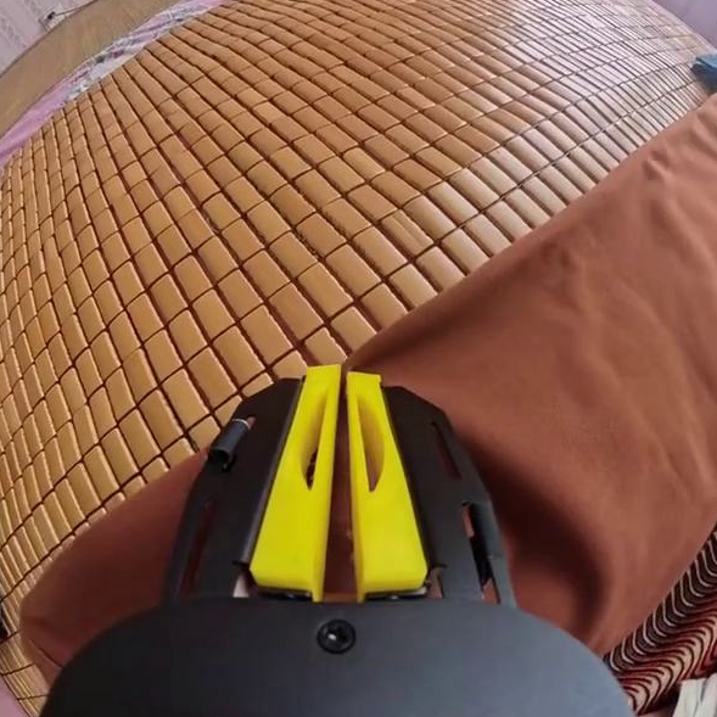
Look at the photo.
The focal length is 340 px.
How far is pixel column 205, row 287 beyond pixel column 633, row 545 as seen from the camera? Answer in a sentence.

The additional distance from the camera to pixel column 205, row 287, beyond pixel column 633, row 545, is 11.1 cm.

At what distance from the camera does pixel column 569, row 127 appear? Tell me briefly.

Pixel column 569, row 127 sits 29.1 cm from the camera.

Has pixel column 357, row 293 got more than 63 cm of space between it and the camera? Yes or no?

no

Under 42 cm from the camera, pixel column 261, row 330? Yes or no?

yes

How far into the scene is pixel column 386, row 253, counting from the camera? Answer in a sentence.

From the lens, pixel column 386, row 253 is about 26.7 cm away.

Estimate the distance that separates pixel column 205, row 287 and pixel column 569, row 127. Answer in a sentence.

From pixel column 205, row 287 to pixel column 569, row 127 it is 41.8 cm.

how far away is pixel column 349, row 161 from the camera in this shot
Answer in a sentence.

The estimated depth of pixel column 349, row 161 from the camera is 29.3 cm.

